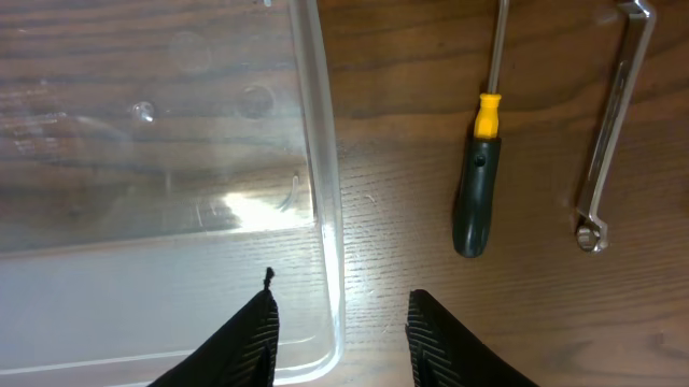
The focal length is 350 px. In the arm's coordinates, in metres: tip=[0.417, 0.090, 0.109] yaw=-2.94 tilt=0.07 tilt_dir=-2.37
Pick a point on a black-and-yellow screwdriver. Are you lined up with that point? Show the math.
Black-and-yellow screwdriver: at (472, 204)
Going straight down, the gripper lands at: (329, 172)
Error right in the image ≈ 0.082 m
Error up in the image ≈ -0.015 m
Image right, in the arm's axes = (cos(yaw), sin(yaw)) = (cos(-2.94), sin(-2.94)) = (-0.980, -0.200)
Image up, in the arm's axes = (-sin(yaw), cos(yaw)) = (0.200, -0.980)
Move = error right × image right + error up × image up = 0.082 × (-0.980, -0.200) + (-0.015) × (0.200, -0.980) = (-0.083, -0.002) m
Goal = tip + move = (0.417, 0.090) + (-0.083, -0.002) = (0.334, 0.088) m
Distance to move = √((-0.083)² + (-0.002)²) = 0.083 m
Lined up (within 0.02 m)? 0.083 ≥ 0.02, so no
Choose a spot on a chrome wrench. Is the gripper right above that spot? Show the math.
Chrome wrench: at (592, 230)
Going straight down, the gripper lands at: (329, 172)
Error right in the image ≈ 0.165 m
Error up in the image ≈ -0.037 m
Image right, in the arm's axes = (cos(yaw), sin(yaw)) = (cos(-2.94), sin(-2.94)) = (-0.980, -0.200)
Image up, in the arm's axes = (-sin(yaw), cos(yaw)) = (0.200, -0.980)
Move = error right × image right + error up × image up = 0.165 × (-0.980, -0.200) + (-0.037) × (0.200, -0.980) = (-0.169, 0.003) m
Goal = tip + move = (0.417, 0.090) + (-0.169, 0.003) = (0.248, 0.093) m
Distance to move = √((-0.169)² + 0.003²) = 0.169 m
Lined up (within 0.02 m)? 0.169 ≥ 0.02, so no
